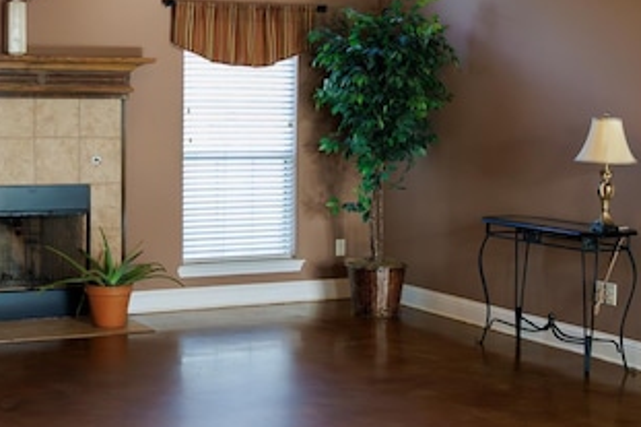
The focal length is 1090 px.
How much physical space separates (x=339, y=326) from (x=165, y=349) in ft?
4.08

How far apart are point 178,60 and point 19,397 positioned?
2.79m

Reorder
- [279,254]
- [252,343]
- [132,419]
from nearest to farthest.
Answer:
[132,419] → [252,343] → [279,254]

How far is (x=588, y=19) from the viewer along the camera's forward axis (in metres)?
6.10

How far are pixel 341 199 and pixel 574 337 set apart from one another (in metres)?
2.00

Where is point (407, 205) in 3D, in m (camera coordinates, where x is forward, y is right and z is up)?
(7.56, 0.58, 0.06)

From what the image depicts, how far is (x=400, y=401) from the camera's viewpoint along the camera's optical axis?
16.8 ft

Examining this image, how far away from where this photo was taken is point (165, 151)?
6989 millimetres

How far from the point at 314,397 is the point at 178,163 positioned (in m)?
2.40

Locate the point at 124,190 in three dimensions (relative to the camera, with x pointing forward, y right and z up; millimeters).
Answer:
(6828, -1238, 141)

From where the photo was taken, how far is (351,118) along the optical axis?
6.91m

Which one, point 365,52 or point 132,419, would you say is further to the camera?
point 365,52

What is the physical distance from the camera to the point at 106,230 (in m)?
6.77

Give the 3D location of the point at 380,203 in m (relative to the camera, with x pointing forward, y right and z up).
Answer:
(7.27, 0.39, 0.07)

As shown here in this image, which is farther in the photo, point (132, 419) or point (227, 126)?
point (227, 126)

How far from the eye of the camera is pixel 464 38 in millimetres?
6984

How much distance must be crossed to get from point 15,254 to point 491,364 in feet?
9.58

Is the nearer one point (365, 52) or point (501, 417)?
point (501, 417)

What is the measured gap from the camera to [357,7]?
25.0ft

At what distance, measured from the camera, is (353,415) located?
4853 millimetres

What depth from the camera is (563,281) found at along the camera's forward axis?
636 cm

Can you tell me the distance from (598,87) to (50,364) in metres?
3.26

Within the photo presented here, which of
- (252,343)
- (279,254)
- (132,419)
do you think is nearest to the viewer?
(132,419)
